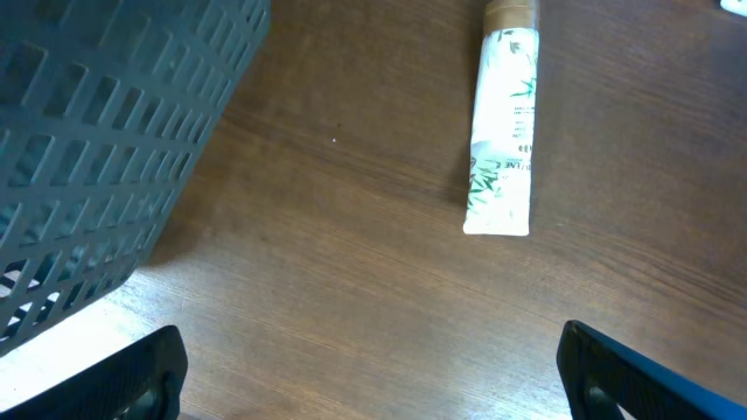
Looking down the gripper's axis, how far ahead of the tips is the tube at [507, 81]? Tell me briefly.
About 0.275 m along the axis.
How far apart sideways are the gripper tips and the tube, and in what direction? Tell me briefly.
That's 0.115 m to the right.
Compute the distance between the fingertips and the dark grey lattice basket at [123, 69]. Tell me briefly.
Around 0.201 m to the dark grey lattice basket.
